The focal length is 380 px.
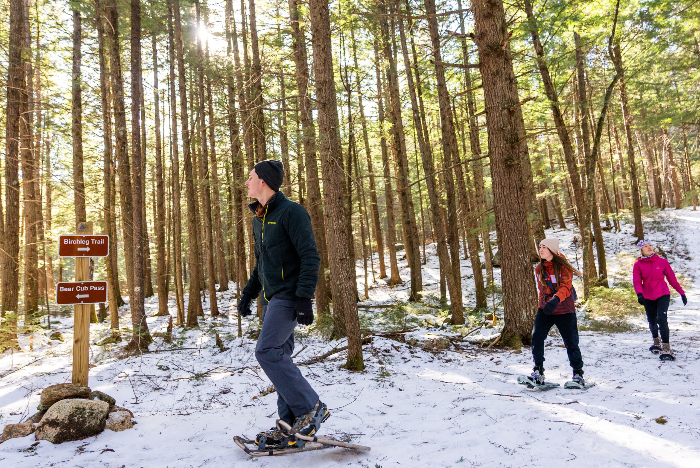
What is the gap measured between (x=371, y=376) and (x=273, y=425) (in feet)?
7.30

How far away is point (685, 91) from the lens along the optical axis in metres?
20.4

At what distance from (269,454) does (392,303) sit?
1244 cm

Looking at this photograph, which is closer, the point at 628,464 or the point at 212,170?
the point at 628,464

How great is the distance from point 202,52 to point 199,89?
4.82 ft

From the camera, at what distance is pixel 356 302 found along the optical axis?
6.02m

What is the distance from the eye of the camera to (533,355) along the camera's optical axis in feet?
17.1

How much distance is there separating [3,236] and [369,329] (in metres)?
10.1

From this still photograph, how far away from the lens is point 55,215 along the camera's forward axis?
16312mm

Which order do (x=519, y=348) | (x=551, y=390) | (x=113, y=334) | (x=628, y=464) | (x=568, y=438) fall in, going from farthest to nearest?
(x=113, y=334) > (x=519, y=348) > (x=551, y=390) > (x=568, y=438) > (x=628, y=464)

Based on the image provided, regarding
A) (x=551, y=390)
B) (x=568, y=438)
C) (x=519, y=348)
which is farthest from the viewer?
(x=519, y=348)

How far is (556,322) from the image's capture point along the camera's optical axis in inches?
201

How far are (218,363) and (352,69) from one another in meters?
10.8

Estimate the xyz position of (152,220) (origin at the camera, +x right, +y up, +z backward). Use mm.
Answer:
(-13896, 933, -26531)

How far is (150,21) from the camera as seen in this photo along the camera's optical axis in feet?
36.6

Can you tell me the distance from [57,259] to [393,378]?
79.4 ft

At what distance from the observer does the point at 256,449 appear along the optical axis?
3352mm

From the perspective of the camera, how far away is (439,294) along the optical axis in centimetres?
1791

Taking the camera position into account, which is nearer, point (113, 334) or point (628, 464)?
point (628, 464)

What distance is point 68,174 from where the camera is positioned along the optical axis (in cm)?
1554

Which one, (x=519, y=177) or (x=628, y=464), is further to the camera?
(x=519, y=177)

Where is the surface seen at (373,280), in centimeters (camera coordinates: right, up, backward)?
(144, -291, -2355)

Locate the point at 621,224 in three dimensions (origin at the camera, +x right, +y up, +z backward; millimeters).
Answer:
(18021, 645, -25047)
